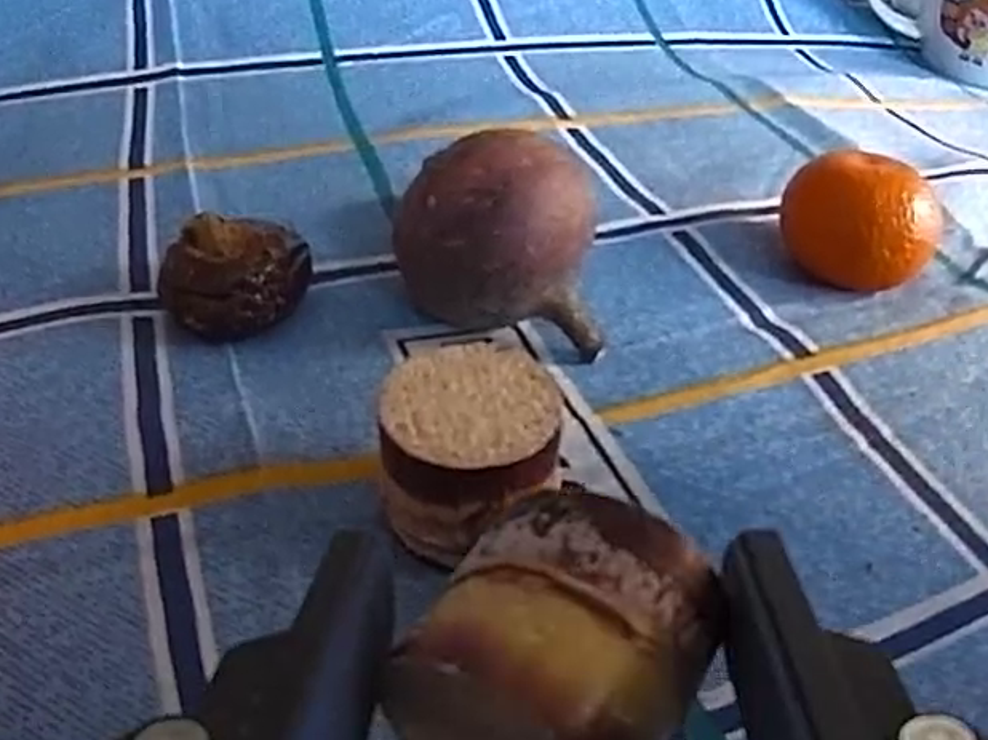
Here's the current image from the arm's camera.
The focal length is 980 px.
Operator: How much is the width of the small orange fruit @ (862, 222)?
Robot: Maybe 0.047 meters.
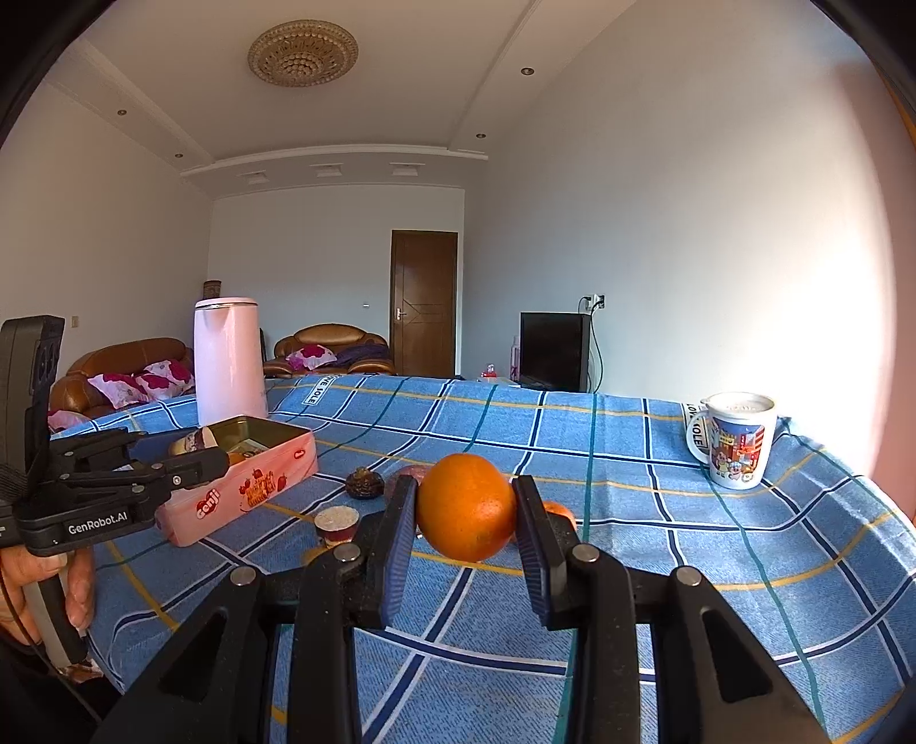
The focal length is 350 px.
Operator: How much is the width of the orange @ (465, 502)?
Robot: Maybe 0.032 meters.
